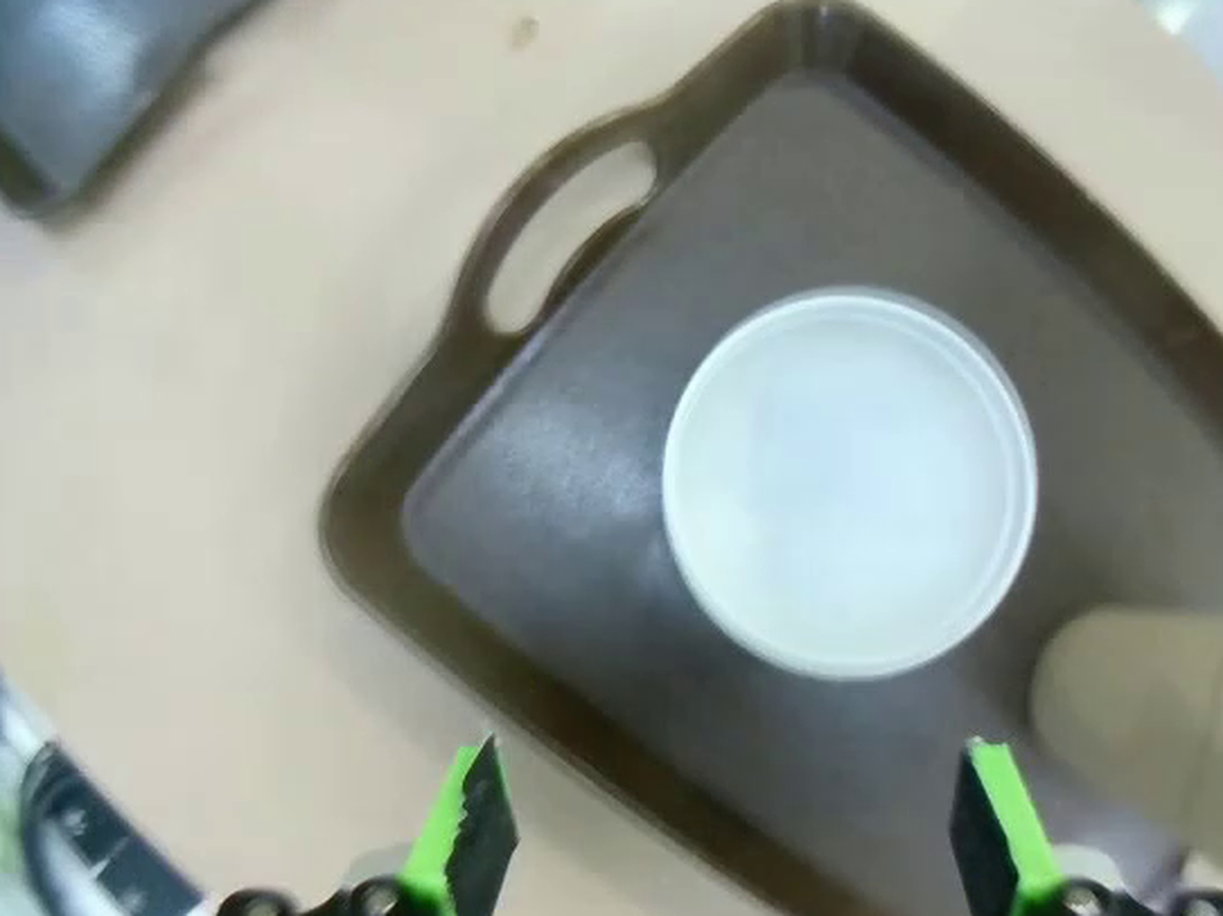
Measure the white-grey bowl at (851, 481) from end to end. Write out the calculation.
Physical span ≈ 11.5 cm
Edges: (849, 289), (849, 677)
Apparent span = 677 − 289 = 388 px
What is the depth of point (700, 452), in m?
0.24
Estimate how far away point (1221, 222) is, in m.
0.31
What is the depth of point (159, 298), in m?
0.26
